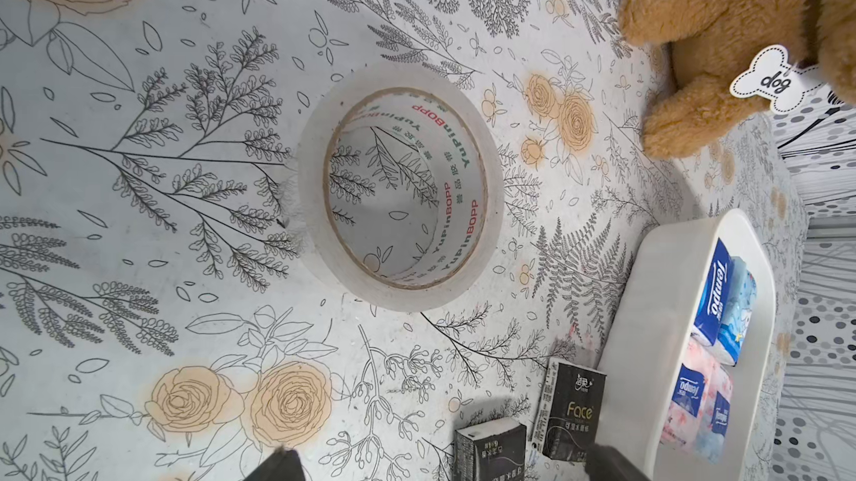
how far is the hand from the tissue packet at pixel [709, 442] at the finger tips
[inches] Around 11.4 inches.
How far must the arm move sideways so the gripper is aligned with the white storage box at pixel [658, 306], in inches? 6.8 inches right.
As viewed from the wrist camera, by how much is the tape roll at pixel [399, 161] above or below the gripper's line, in inches? 2.0 inches up.
What is the fingertip distance to the brown plush dog at pixel [839, 7], in inches? Around 13.4 inches.
Q: lateral offset of the tape roll at pixel [399, 161] from the end effector's fingertips. [inches] 0.8 inches left.
Tell me how much farther the gripper must advance to line up with the tape roll at pixel [399, 161]. [inches] Around 5.3 inches.
Tell me whether the jaws would still fall short of the white storage box at pixel [658, 306] once pushed 4.6 inches along their axis. (Y/N) Y.
